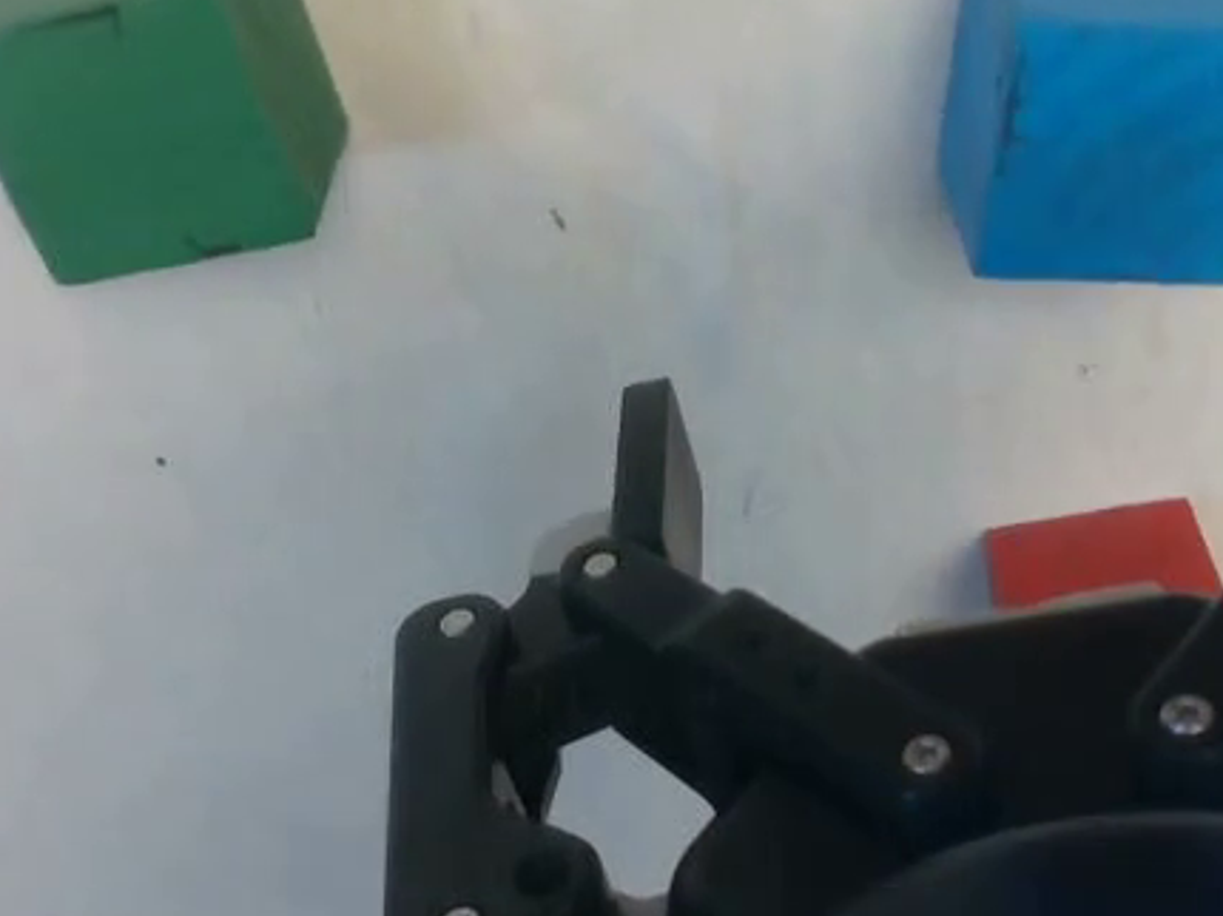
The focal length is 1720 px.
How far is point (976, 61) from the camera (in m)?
0.32
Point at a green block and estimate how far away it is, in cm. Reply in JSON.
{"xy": [140, 83], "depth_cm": 29.6}
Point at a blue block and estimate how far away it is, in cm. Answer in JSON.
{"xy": [1113, 100], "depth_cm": 29.9}
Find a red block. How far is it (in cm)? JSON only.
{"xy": [1102, 553], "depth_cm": 40.7}
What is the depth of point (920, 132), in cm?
35.6
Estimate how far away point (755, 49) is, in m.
0.34
